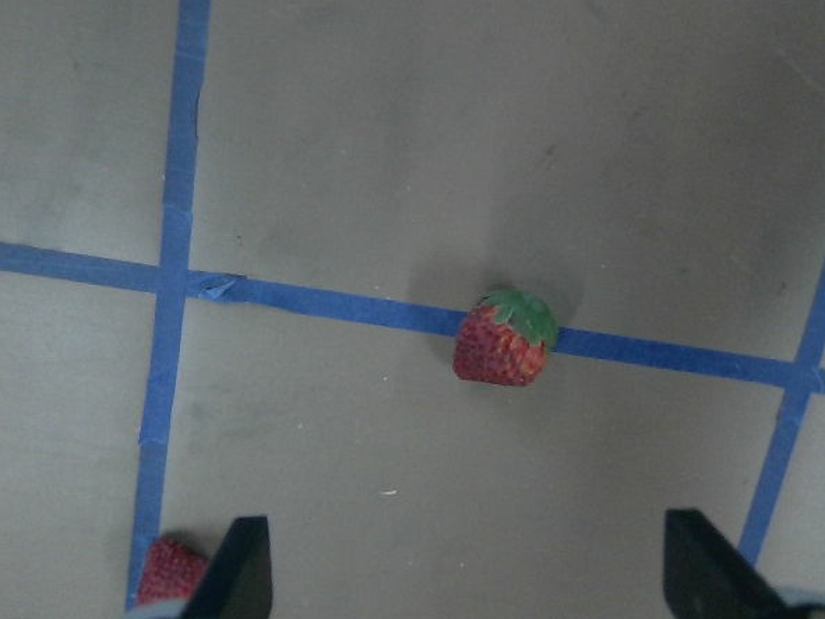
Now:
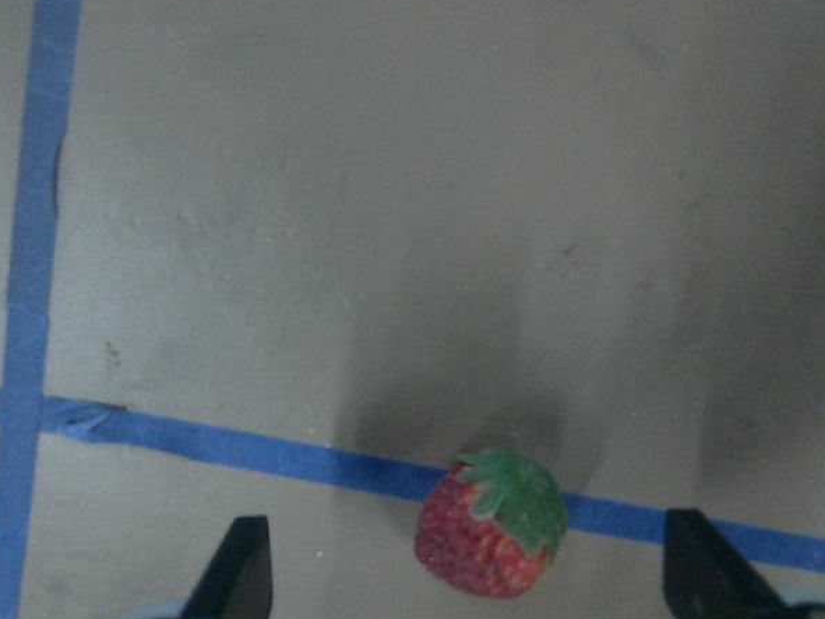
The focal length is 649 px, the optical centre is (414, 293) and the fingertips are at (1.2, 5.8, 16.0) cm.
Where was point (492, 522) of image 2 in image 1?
[507, 325]
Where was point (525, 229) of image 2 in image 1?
[519, 137]
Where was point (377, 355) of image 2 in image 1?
[421, 231]
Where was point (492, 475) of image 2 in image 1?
[504, 300]
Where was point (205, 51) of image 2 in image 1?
[296, 21]
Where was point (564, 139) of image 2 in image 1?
[543, 72]
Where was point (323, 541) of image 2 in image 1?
[387, 368]
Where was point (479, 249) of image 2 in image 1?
[488, 152]
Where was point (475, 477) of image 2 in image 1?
[493, 302]
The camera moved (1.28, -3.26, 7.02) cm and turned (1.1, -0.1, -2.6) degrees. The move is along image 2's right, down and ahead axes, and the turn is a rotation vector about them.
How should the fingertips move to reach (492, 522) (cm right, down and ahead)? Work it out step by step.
Match in image 1: (507, 325)
Lens distortion: small
Corrected for the turn = (507, 325) rotated by (-1.1, 0.1, 2.6) degrees = (506, 342)
Shift in y = 342 - 522 = -180 px
Pixels from centre = 342 - 293 = 49 px
Depth = (focal length × move down - pixels from centre × move ahead) / shift = (649 × (-3.26) - 49 × 7.02) / (-180) = (-2115.74 - 343.98) / (-180) = -2459.72 / (-180) = 13.7 cm
Right of the camera = (x - centre x) × depth / focal length = (492 - 414) × 13.7 / 649 = 1.6 cm
Down from the camera = (y - centre y) × depth / focal length = (522 - 293) × 13.7 / 649 = 4.8 cm
From the fingertips = (right, down, depth) - fingertips = (1.6, 4.8, 13.7) - (1.2, 5.8, 16.0) = (0.4, -1.0, -2.3) cm
Between the fingers? maybe
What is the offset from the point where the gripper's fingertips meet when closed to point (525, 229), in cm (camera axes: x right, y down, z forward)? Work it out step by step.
Match in image 1: (519, 137)
Lens distortion: small
Corrected for the turn = (519, 137) rotated by (-1.1, 0.1, 2.6) degrees = (526, 155)
Shift in y = 155 - 229 = -74 px
Pixels from centre = 155 - 293 = -138 px
Depth = (focal length × move down - pixels from centre × move ahead) / shift = (649 × (-3.26) - (-138) × 7.02) / (-74) = (-2115.74 - (-968.76)) / (-74) = -1146.98 / (-74) = 15.5 cm
Right of the camera = (x - centre x) × depth / focal length = (525 - 414) × 15.5 / 649 = 2.7 cm
Down from the camera = (y - centre y) × depth / focal length = (229 - 293) × 15.5 / 649 = -1.5 cm
From the fingertips = (right, down, depth) - fingertips = (2.7, -1.5, 15.5) - (1.2, 5.8, 16.0) = (1.5, -7.3, -0.5) cm
Between the fingers? no
